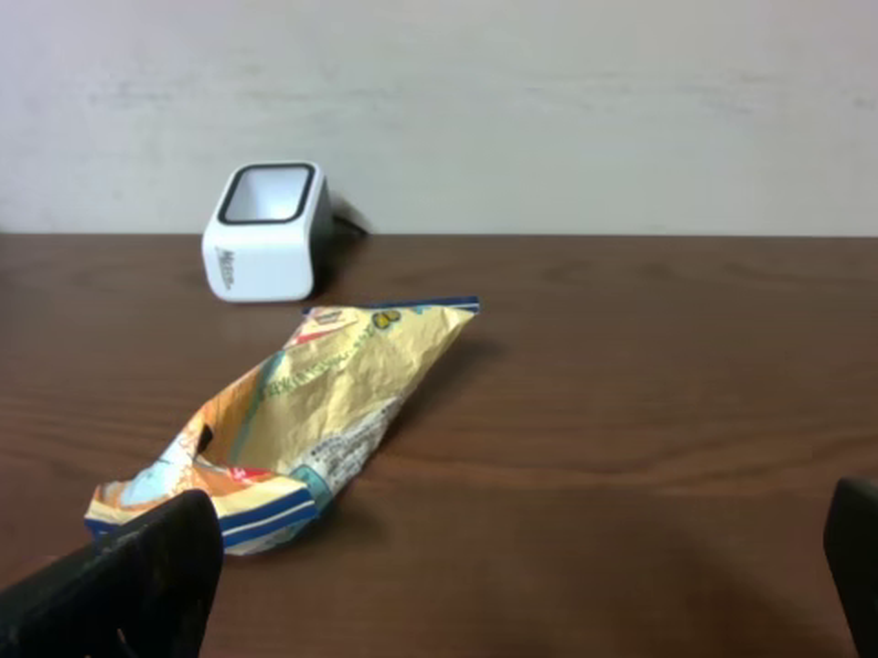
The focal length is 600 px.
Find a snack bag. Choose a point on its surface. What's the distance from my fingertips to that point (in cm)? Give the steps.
Where the fingertips would meet: at (512, 544), depth ~ 9.5 cm
Snack bag: at (277, 441), depth ~ 31.8 cm
Ahead = object depth - fingertip depth = 31.8 - 9.5 = 22.3 cm
Right of the fingertips ~ -12.7 cm
Down from the fingertips ~ 2.7 cm
Total distance = sqrt(ahead**2 + right**2 + down**2) = sqrt(22.3**2 + (-12.7)**2 + 2.7**2) = 25.8 cm
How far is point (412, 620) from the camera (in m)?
0.255
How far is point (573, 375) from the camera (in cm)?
40.1
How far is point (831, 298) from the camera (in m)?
0.479
